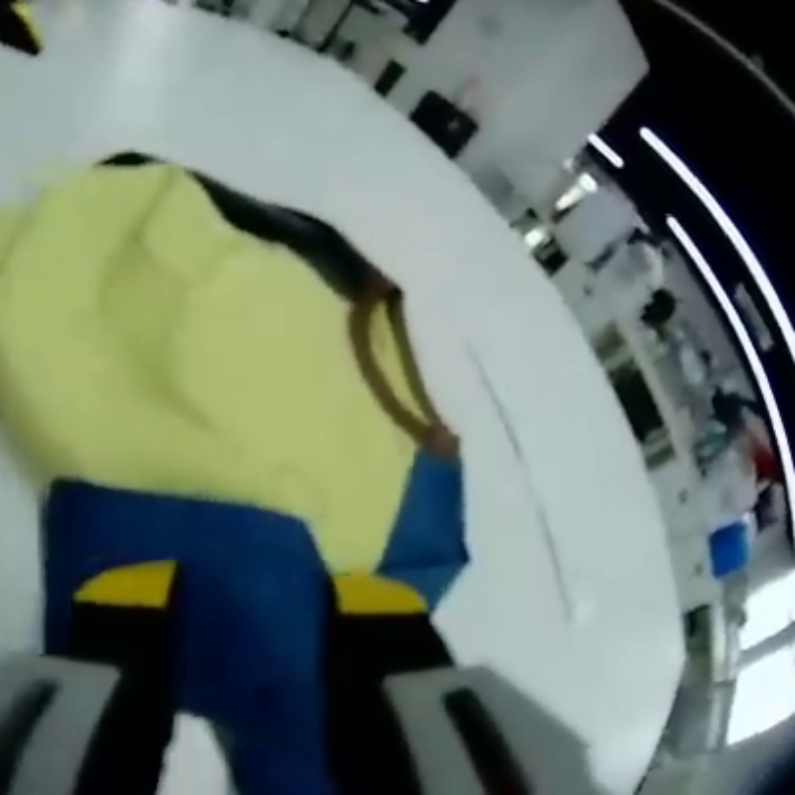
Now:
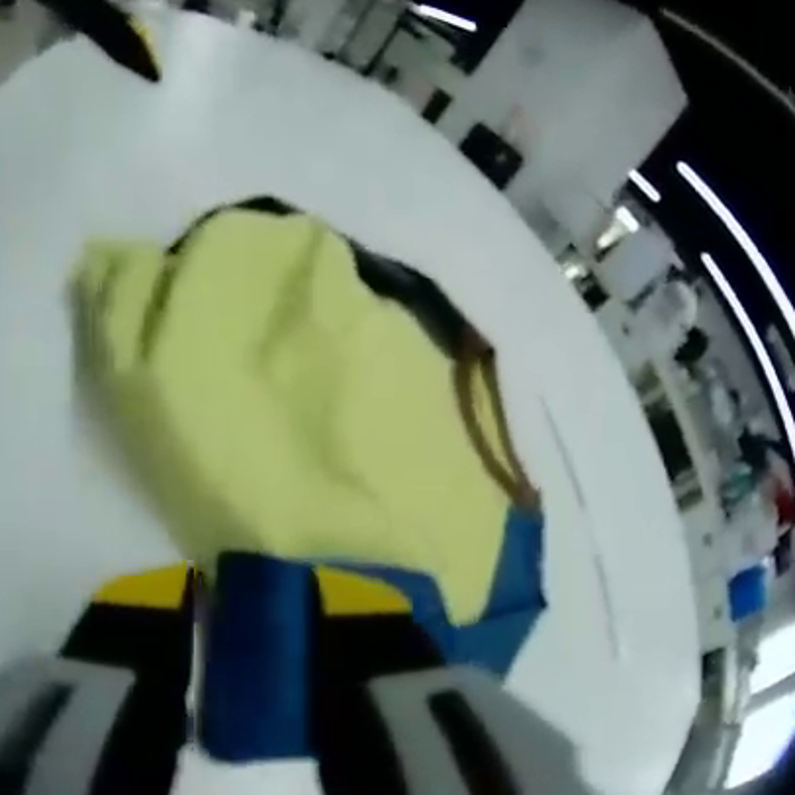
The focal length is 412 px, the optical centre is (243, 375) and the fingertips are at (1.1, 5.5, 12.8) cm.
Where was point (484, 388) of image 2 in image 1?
[388, 330]
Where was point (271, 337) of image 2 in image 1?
[114, 282]
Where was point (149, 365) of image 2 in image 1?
out of view
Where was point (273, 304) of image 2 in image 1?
[118, 253]
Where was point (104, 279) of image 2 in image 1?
out of view
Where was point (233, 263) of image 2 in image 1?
[79, 216]
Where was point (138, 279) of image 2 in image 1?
out of view
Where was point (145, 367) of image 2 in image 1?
out of view
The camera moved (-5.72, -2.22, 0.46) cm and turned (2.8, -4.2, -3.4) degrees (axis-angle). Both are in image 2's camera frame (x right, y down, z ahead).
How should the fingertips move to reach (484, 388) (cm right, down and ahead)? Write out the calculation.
Same point in image 1: (388, 330)
Lens distortion: too large to triangulate
Depth by eye ≈ 28.9 cm
Right of the camera ≈ 19.3 cm
Down from the camera ≈ 1.1 cm
From the fingertips = (right, down, depth) − fingertips = (19.3, 1.1, 28.9) − (1.1, 5.5, 12.8) = (18.2, -4.4, 16.1) cm
Would the fingertips close on that exact spot? no
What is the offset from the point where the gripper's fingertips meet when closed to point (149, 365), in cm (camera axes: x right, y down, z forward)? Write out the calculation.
Same point in image 1: out of view, so can't triangulate
Depth by eye ≈ 14.9 cm
Right of the camera = (x − centre x) × depth / focal length = (149 − 243) × 14.9 / 412 = -3.4 cm
Down from the camera = (y − centre y) × depth / focal length = (365 − 375) × 14.9 / 412 = -0.4 cm
From the fingertips = (right, down, depth) − fingertips = (-3.4, -0.4, 14.9) − (1.1, 5.5, 12.8) = (-4.5, -5.9, 2.1) cm
Would the fingertips close on that exact spot? no
